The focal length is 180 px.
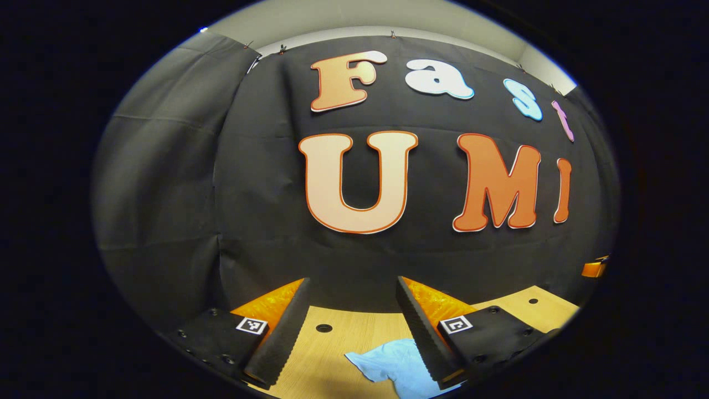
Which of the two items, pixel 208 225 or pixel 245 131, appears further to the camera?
pixel 245 131

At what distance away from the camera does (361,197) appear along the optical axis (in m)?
0.496

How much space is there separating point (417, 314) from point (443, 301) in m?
0.023

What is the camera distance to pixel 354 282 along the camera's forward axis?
20.84 inches

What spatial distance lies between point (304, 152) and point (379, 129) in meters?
0.241

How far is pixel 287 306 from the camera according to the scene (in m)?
0.093

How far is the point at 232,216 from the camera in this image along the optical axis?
483 millimetres

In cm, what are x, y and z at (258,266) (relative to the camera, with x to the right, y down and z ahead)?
(-33.2, 24.8, 51.5)

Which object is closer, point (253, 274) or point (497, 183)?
point (497, 183)

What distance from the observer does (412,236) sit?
0.478 meters

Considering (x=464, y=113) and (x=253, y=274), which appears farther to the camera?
(x=253, y=274)

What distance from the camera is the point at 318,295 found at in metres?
0.557

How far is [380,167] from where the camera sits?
1.539 ft

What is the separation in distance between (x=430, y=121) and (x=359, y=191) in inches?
12.45

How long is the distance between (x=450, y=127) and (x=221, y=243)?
82.7 centimetres

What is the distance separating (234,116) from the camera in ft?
1.593

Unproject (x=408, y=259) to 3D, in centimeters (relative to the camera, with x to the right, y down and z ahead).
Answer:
(16.2, 18.8, 48.7)

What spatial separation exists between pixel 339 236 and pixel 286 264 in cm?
23.3

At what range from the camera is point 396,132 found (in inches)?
17.65

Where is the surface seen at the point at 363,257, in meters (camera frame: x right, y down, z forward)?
(0.029, 0.186, 0.514)

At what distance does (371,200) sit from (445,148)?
0.269 meters
